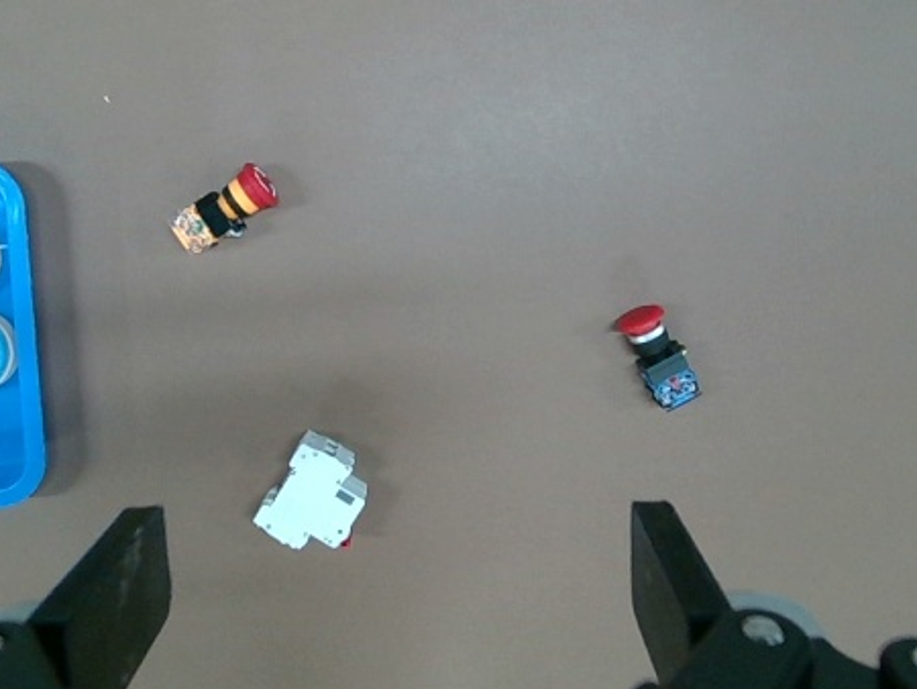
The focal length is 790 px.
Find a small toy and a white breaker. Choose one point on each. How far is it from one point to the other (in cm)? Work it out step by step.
Small toy: at (671, 380), depth ≈ 61.4 cm
White breaker: at (316, 504), depth ≈ 59.8 cm
Gap across the image ≈ 28.9 cm
Depth gap = 61.4 - 59.8 = 1.6 cm
Straight-line distance = sqrt(gap across the image^2 + depth gap^2) = sqrt(28.9^2 + 1.6^2) = 28.9 cm
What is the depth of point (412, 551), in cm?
64.2
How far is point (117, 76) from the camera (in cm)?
60.9
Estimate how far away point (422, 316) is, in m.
0.63
